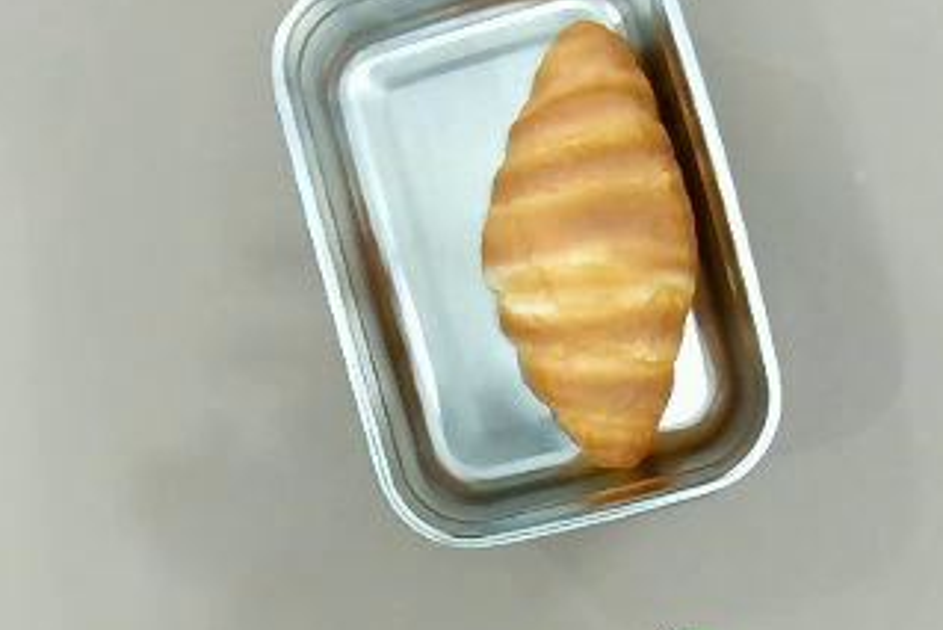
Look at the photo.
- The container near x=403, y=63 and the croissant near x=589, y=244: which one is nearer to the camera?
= croissant
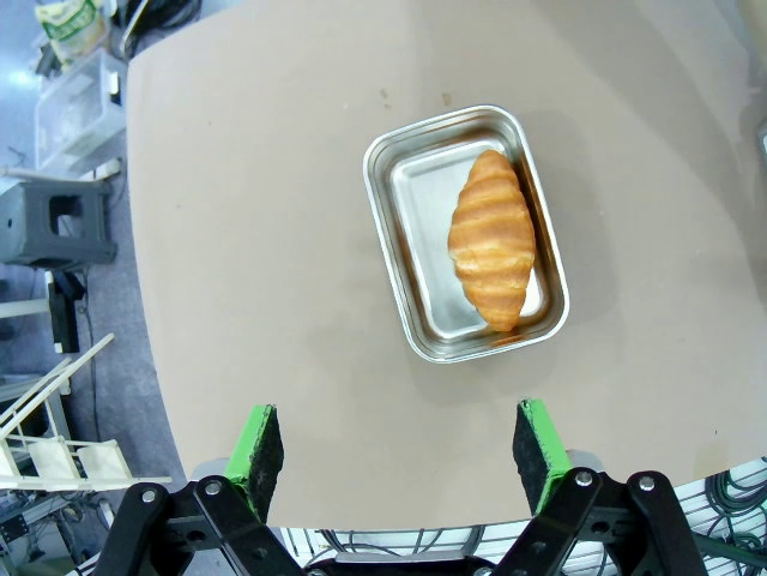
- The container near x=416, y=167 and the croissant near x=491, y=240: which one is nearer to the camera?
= croissant
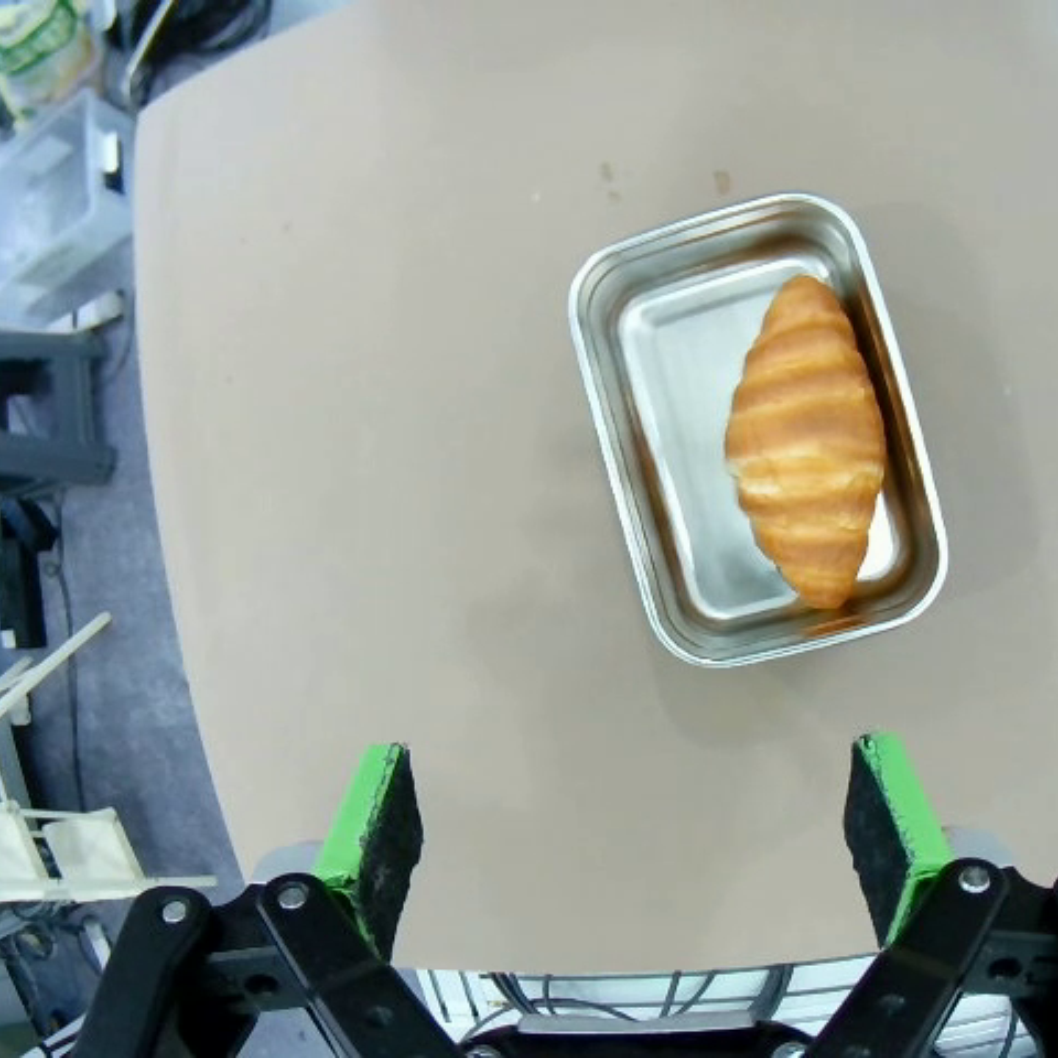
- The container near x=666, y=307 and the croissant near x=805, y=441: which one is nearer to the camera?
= croissant
